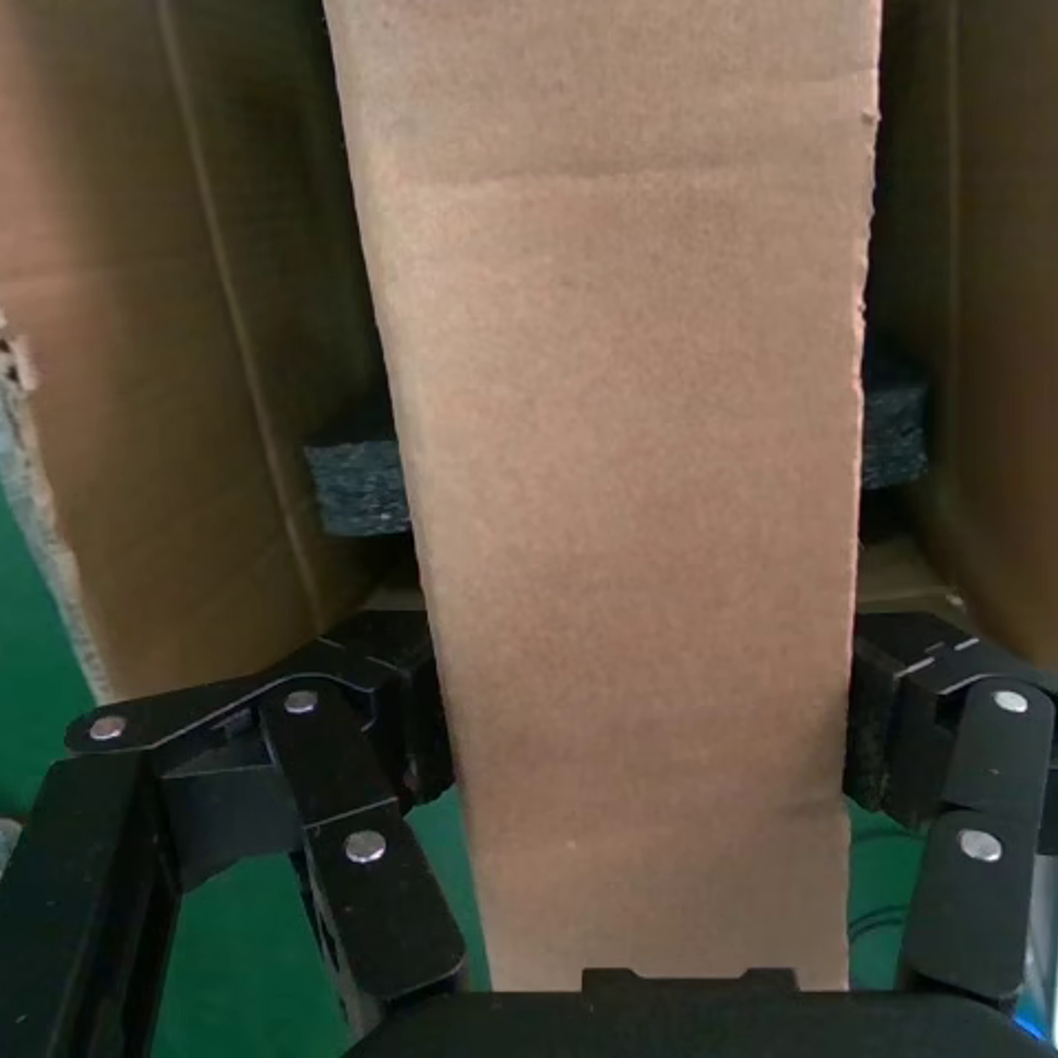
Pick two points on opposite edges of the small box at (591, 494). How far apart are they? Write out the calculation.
Real size ≈ 5.5 cm
Opposite edges: (411, 494), (856, 494)
Size in the image = 856 - 411 = 445 px
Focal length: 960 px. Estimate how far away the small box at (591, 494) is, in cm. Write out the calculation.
Depth = focal length · real size / size in the image = 960 · 5.5 / 445 = 11.9 cm
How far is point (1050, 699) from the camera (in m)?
0.120
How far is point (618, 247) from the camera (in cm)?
10.6
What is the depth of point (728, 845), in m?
0.137
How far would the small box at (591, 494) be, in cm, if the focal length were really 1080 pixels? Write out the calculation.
Depth = focal length · real size / size in the image = 1080 · 5.5 / 445 = 13.3 cm
